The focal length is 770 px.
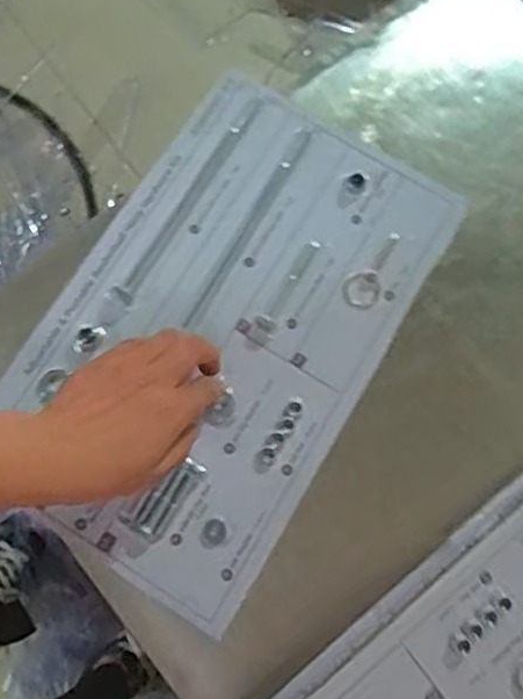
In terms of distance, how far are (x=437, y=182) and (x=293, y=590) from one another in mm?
370

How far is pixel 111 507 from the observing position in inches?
23.18

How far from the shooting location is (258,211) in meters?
0.66

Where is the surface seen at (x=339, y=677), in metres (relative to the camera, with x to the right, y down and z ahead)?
(0.052, 0.223, 0.545)

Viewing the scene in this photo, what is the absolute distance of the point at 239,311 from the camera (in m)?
0.63

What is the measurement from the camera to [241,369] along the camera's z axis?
0.63 meters

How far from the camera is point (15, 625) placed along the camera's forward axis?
691mm

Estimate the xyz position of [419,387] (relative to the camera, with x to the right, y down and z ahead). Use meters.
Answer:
(0.128, 0.030, 0.635)

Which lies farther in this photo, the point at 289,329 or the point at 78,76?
the point at 78,76

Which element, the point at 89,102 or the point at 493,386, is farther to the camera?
the point at 89,102

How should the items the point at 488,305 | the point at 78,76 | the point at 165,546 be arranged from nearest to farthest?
the point at 165,546, the point at 488,305, the point at 78,76

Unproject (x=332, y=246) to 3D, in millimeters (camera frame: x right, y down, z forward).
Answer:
(60, -89, 657)

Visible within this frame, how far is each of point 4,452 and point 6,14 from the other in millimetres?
1556

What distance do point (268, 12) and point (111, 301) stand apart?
1345mm

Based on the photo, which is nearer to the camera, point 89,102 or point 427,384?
point 427,384

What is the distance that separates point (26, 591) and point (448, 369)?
983 mm

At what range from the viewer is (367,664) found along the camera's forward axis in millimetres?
544

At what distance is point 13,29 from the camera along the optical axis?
5.529ft

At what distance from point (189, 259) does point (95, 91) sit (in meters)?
1.18

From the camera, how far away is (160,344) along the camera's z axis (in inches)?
21.60

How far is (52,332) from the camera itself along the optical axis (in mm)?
616

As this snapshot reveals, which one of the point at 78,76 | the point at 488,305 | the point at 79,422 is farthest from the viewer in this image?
the point at 78,76

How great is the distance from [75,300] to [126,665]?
887 millimetres
